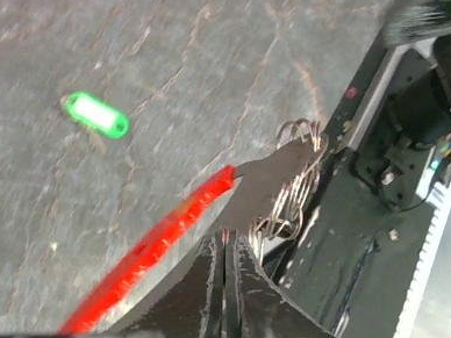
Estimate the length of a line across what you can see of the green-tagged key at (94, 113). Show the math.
True span ≈ 4.9 cm
Opposite edges: (67, 99), (126, 130)
Span in pixels = √((126 - 67)² + (130 - 99)²) = 67 px
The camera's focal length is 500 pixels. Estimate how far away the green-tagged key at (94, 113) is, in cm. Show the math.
Distance = focal length × true span / span in pixels = 500 × 4.9 / 67 = 36.6 cm
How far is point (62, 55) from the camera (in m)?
0.387
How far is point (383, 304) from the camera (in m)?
0.429
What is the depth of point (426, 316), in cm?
44.8
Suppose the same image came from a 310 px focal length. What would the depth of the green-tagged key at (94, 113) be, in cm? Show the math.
Distance = focal length × true span / span in pixels = 310 × 4.9 / 67 = 22.7 cm
